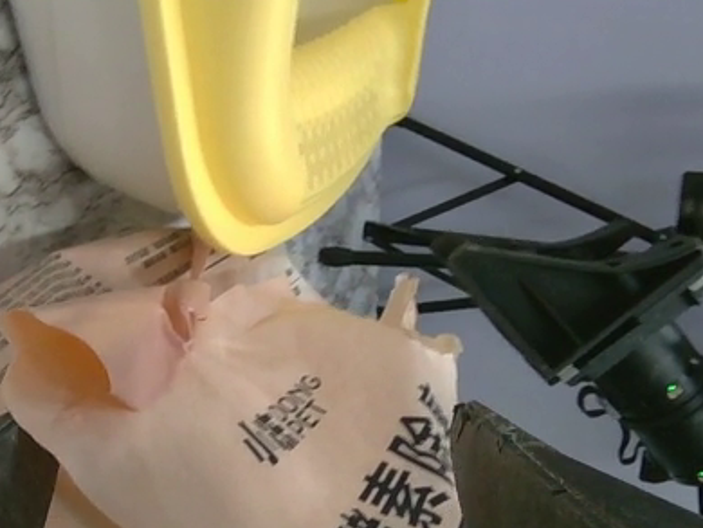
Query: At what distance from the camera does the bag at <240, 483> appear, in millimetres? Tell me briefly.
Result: Measured from the camera, the bag at <240, 483> is 149mm away.
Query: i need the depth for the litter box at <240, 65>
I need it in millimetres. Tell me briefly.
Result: From the lens, the litter box at <240, 65> is about 223mm away.
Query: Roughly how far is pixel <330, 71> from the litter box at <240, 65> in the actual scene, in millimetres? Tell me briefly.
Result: Pixel <330, 71> and the litter box at <240, 65> are 130mm apart.
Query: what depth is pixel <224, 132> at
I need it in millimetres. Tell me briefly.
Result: From the viewpoint of this photo, pixel <224, 132> is 231mm away.
